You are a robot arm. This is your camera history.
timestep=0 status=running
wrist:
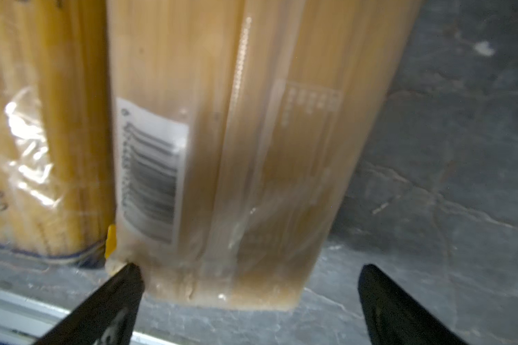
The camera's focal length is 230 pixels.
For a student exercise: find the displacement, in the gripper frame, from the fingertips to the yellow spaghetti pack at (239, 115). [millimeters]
Looks like 2 millimetres left, 67 millimetres up and 7 millimetres back.
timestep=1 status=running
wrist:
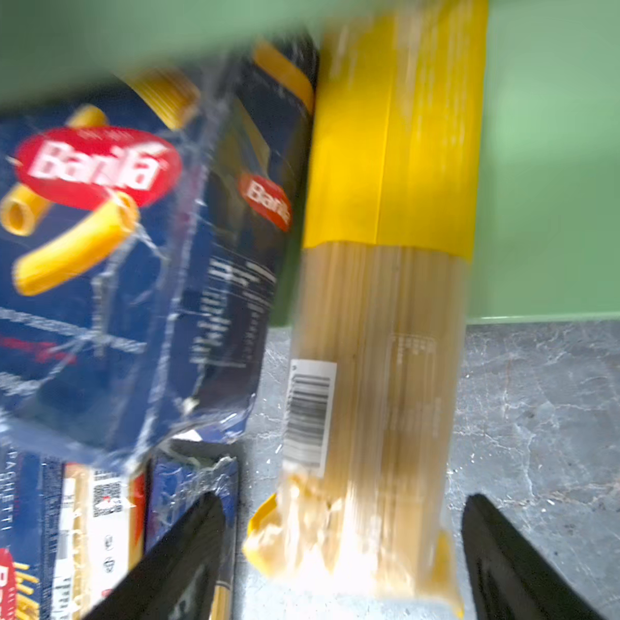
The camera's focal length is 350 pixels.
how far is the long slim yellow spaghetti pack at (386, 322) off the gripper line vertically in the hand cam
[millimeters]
23 millimetres up in the tool frame.
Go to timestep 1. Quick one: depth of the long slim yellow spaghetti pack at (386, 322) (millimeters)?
About 134 millimetres.
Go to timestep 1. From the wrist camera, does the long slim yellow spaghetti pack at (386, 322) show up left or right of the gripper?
I'd say right.
